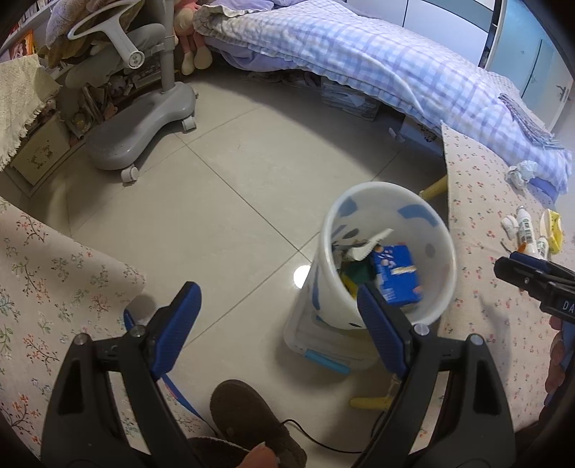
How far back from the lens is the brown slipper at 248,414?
29.1 cm from the camera.
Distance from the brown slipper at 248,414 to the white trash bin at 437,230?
My estimate is 43.0 cm.
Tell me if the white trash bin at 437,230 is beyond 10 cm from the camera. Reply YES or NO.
YES.
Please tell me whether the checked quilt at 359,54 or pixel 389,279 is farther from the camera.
The checked quilt at 359,54 lies farther out.
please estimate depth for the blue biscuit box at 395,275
That's 26.5 cm.
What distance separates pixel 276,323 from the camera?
46.0 cm.
